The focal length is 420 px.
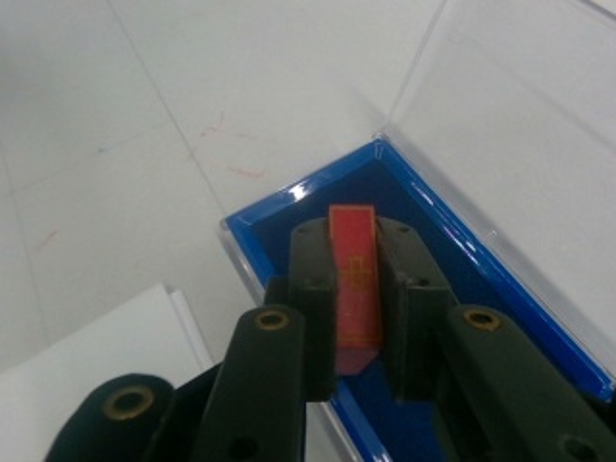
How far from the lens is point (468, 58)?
23.8cm

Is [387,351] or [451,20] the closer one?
[387,351]

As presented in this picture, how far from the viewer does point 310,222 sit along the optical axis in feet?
0.371

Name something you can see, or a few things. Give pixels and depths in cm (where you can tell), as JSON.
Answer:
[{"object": "clear hinged plastic case", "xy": [570, 145]}, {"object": "flat red card", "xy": [355, 283], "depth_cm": 9.3}]

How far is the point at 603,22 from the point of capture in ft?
0.807

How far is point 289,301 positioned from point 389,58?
0.683 feet

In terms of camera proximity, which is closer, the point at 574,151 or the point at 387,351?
the point at 387,351

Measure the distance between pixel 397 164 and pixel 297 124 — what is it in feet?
0.220

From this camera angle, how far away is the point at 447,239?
167mm

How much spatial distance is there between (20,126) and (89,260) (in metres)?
0.110

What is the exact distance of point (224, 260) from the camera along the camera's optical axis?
0.189 meters

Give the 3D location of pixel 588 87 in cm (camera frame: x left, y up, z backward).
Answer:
(-15.0, 7.7, -22.0)

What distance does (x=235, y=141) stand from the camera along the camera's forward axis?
22.3 cm

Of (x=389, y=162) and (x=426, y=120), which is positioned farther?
(x=426, y=120)

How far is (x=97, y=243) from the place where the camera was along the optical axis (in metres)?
0.200

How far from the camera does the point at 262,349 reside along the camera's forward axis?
64 millimetres

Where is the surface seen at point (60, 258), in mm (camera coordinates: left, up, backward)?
(117, -13, -198)

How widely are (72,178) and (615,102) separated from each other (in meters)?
0.286
